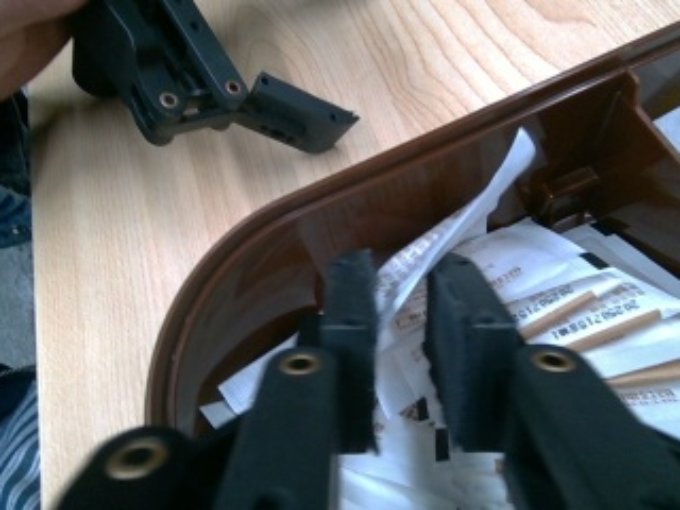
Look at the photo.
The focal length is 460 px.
Question: Tell me the distance between the surface at (x=183, y=317) and the upright white paper sachet at (x=472, y=213). In centimetres, please. Leave out the unit. It may not be in the frame, in which case answer 'N/A'.
Answer: 6.9

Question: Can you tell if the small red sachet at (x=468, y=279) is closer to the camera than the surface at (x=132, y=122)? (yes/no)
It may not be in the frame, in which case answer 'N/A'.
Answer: N/A

